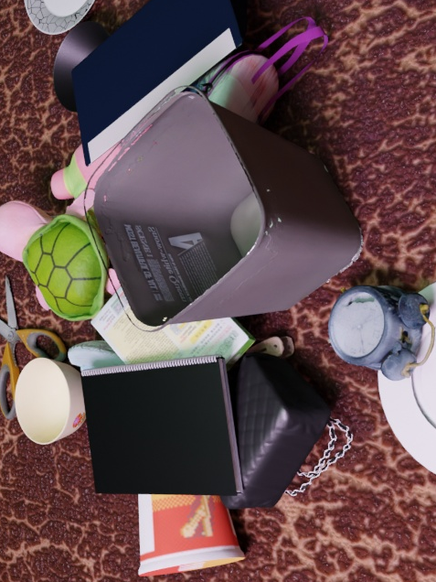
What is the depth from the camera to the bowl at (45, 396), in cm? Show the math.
Edge pixels: (47, 358), (47, 444)
Physical span across the line of sight ≈ 12.1 cm
Span in the image = 444 - 358 = 86 px
Focal length ≈ 840 px
Depth = focal length × physical span / span in the image = 840 × 12.1 / 86 = 118.2 cm
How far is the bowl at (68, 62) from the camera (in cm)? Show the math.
Edge pixels: (96, 21), (61, 104)
Physical span across the line of sight ≈ 12.5 cm
Span in the image = √((96 - 61)² + (104 - 21)²) = 90 px
Depth = focal length × physical span / span in the image = 840 × 12.5 / 90 = 116.7 cm
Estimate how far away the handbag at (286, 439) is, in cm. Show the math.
Edge pixels: (267, 354), (267, 507)
Physical span across the line of sight ≈ 17.1 cm
Span in the image = 507 - 354 = 153 px
Depth = focal length × physical span / span in the image = 840 × 17.1 / 153 = 93.9 cm
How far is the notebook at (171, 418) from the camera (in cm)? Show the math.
Edge pixels: (85, 425), (234, 425)
Physical span across the line of sight ≈ 16.9 cm
Span in the image = 234 - 85 = 149 px
Depth = focal length × physical span / span in the image = 840 × 16.9 / 149 = 95.3 cm
